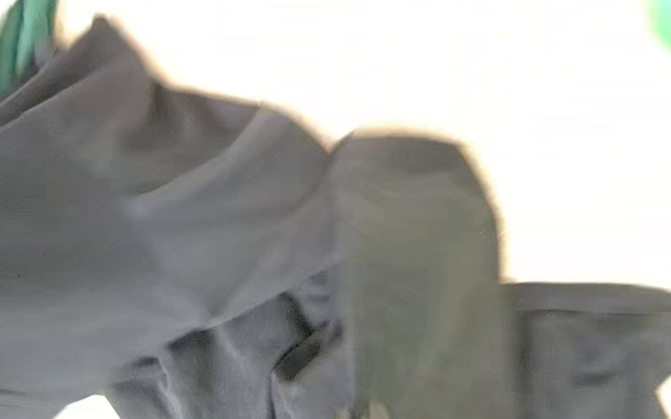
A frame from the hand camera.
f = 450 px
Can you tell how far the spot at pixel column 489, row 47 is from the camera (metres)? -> 0.301 metres
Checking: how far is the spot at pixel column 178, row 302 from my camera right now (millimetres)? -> 275 millimetres
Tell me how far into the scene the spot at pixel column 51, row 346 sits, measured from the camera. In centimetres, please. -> 28.1 centimetres
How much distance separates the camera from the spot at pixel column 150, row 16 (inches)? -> 14.6 inches
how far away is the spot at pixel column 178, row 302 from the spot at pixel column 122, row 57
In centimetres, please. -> 20.2 centimetres
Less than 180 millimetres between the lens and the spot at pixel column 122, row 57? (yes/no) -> no
